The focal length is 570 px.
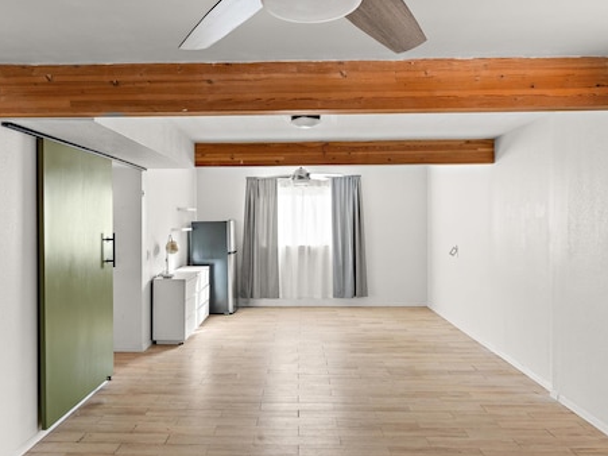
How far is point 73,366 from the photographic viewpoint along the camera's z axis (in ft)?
14.1

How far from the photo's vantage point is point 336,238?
9588 mm

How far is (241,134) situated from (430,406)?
321cm

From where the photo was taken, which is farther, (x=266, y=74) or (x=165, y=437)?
(x=165, y=437)

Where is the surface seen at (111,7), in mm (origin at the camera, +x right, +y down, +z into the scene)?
(-775, -886, 2266)

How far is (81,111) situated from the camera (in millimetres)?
3099

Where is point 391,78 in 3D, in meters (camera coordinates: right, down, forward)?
(0.47, -0.81, 3.12)

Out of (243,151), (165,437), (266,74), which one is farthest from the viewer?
(243,151)

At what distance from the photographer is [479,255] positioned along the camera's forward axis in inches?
274

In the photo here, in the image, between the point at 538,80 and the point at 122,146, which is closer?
the point at 538,80

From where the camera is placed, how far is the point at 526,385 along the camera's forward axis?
16.6 ft

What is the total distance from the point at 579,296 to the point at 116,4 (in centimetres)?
377

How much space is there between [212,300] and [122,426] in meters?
4.78

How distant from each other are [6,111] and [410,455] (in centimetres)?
309

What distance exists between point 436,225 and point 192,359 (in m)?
4.72

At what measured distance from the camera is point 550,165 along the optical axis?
4882 mm

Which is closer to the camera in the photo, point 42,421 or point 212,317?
point 42,421

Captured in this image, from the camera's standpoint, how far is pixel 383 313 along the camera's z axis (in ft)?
29.3

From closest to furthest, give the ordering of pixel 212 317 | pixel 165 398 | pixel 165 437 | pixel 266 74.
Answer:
pixel 266 74, pixel 165 437, pixel 165 398, pixel 212 317

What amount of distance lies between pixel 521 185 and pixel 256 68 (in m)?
3.47

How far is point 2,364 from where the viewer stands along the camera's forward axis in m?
3.32

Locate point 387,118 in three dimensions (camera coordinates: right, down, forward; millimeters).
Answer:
(737, -973, 5078)

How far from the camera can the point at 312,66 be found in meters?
3.11
